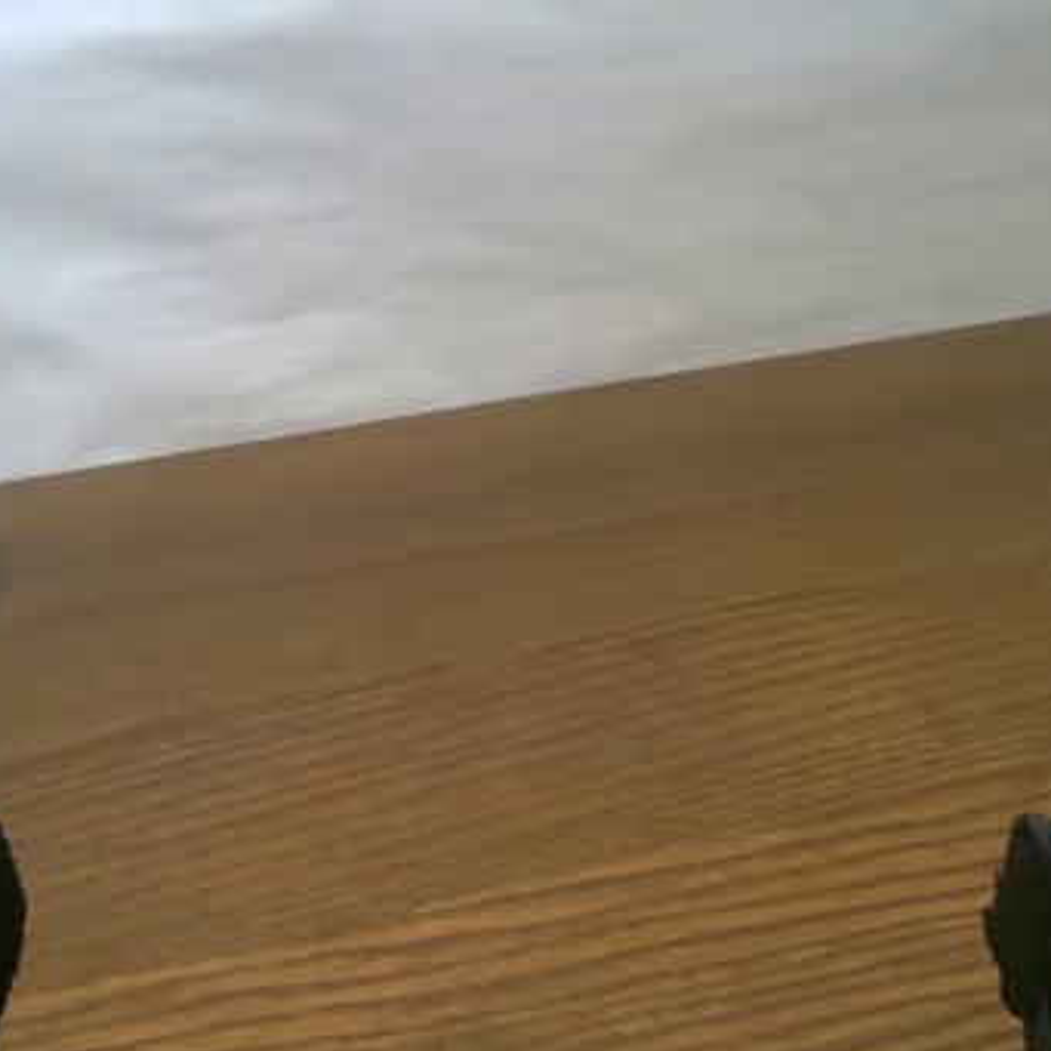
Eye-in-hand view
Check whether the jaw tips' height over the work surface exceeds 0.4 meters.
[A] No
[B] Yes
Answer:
A
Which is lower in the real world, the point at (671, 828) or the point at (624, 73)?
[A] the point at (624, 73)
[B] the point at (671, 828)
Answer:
B
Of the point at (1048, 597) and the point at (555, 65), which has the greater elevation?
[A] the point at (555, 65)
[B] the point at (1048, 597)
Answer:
A
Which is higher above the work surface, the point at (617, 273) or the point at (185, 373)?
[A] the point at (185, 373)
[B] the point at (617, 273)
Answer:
B
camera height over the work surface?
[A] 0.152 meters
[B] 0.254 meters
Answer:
B
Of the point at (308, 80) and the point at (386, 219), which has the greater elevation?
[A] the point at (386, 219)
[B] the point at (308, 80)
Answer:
B
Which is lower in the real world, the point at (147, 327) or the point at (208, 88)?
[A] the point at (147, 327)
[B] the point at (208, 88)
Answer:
A
